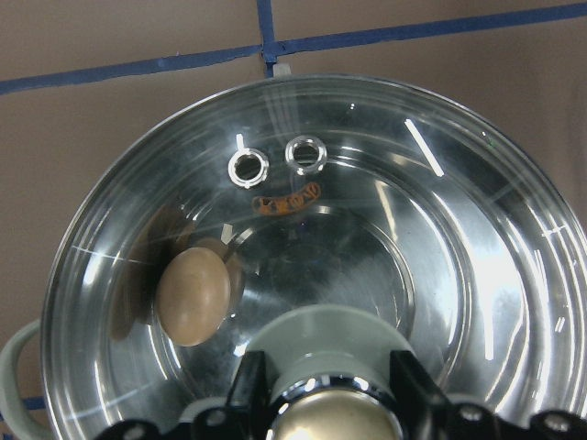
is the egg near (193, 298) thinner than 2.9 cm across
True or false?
false

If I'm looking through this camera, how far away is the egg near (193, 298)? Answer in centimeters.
23.8

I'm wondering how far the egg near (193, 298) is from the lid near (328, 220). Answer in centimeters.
9.4

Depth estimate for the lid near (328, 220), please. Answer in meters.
0.266

